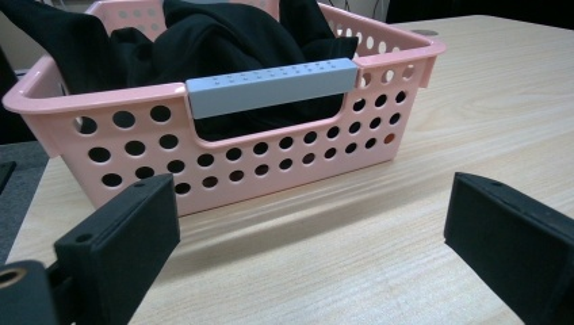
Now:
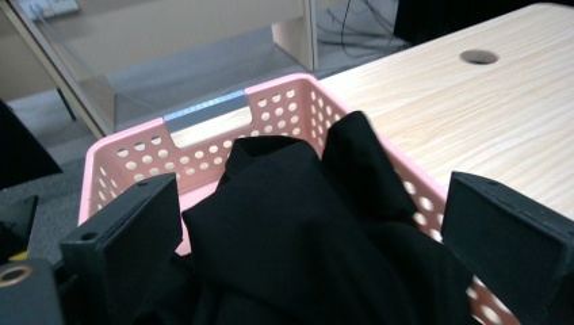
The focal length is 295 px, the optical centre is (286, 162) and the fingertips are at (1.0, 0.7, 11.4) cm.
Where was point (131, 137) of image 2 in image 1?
[132, 3]
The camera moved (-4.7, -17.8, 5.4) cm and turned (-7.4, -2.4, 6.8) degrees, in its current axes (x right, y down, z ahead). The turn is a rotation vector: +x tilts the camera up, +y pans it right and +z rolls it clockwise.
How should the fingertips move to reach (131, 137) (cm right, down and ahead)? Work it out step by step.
In image 1: (132, 3)
Lens distortion: small
Corrected for the turn = (132, 3) rotated by (7.4, 2.4, -6.8) degrees = (115, -25)
Parallax in y = -25 - 137 = -162 px
Pixels from centre = -25 - 162 = -187 px
Depth = (focal length * move down - pixels from centre * move ahead) / parallax = (295 * (-17.8) - (-187) * 5.4) / (-162) = (-5251 - (-1009.8)) / (-162) = -4241.2 / (-162) = 26.2 cm
Right of the camera ~ -13.9 cm
Down from the camera ~ -2.3 cm
From the fingertips = (right, down, depth) - fingertips = (-13.9, -2.3, 26.2) - (1.0, 0.7, 11.4) = (-14.9, -3.0, 14.8) cm
Would closing now pinch that exact spot? no
